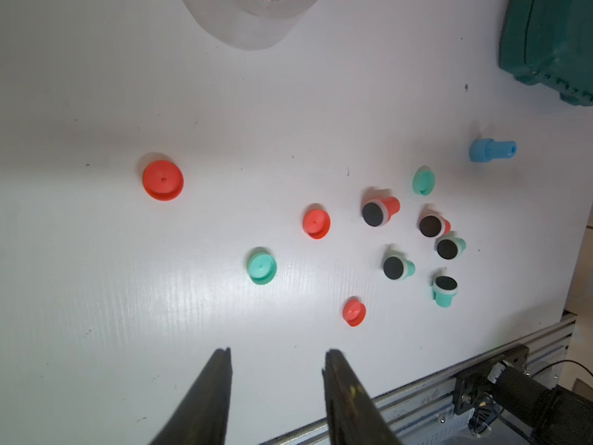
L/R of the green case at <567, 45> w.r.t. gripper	right
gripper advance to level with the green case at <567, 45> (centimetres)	23.6
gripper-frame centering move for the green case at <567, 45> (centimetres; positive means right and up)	(29.1, 12.4)
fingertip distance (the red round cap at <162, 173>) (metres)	0.142
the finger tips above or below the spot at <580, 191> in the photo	below
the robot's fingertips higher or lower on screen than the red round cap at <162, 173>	lower
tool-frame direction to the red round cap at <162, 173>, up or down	up
